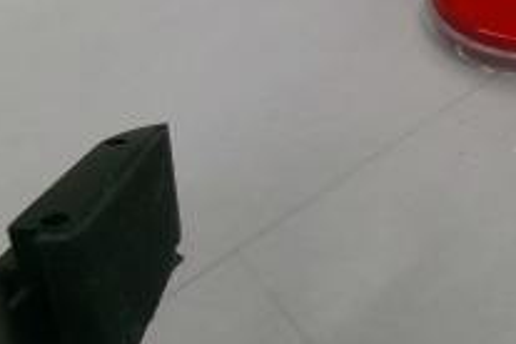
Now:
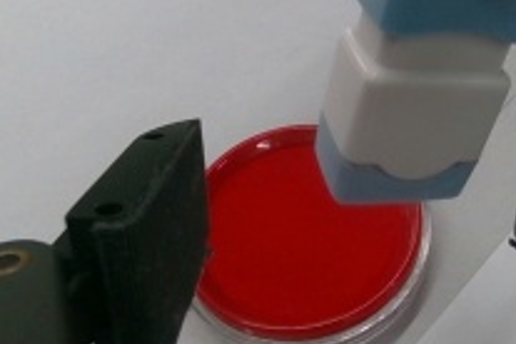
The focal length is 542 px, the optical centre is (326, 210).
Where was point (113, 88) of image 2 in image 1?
out of view
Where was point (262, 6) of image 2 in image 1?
out of view
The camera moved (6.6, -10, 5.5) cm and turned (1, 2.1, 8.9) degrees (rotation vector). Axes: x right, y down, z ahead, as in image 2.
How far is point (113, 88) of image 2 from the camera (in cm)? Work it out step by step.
Match in image 1: out of view, so can't triangulate
Depth by eye ≈ 22.8 cm
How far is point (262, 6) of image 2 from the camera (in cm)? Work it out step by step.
Match in image 1: out of view, so can't triangulate
Depth by eye ≈ 24.8 cm
